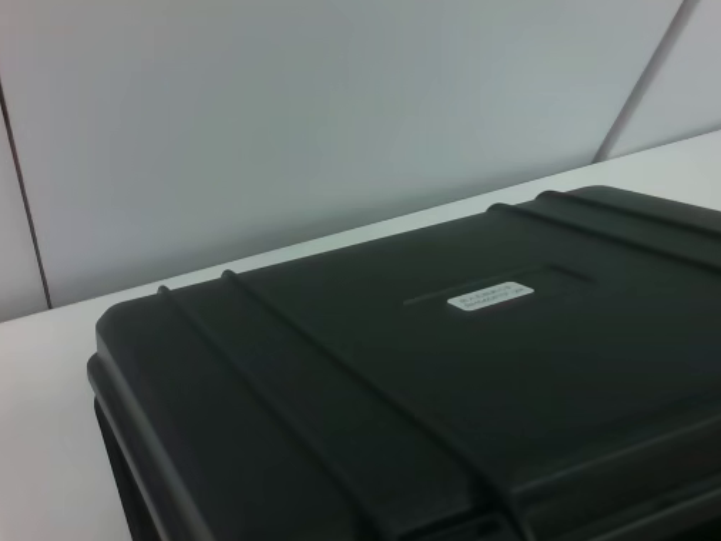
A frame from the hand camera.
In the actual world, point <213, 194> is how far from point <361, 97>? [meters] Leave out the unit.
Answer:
0.112
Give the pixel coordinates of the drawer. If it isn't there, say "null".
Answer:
null
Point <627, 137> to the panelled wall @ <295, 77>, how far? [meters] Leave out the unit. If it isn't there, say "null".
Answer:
0.342
